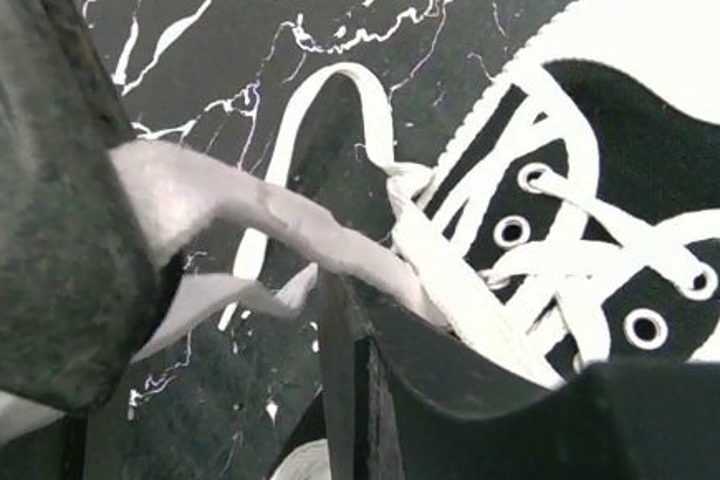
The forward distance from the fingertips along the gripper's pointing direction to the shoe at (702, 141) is 2.9 cm.
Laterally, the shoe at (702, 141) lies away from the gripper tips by 11.0 cm to the right.
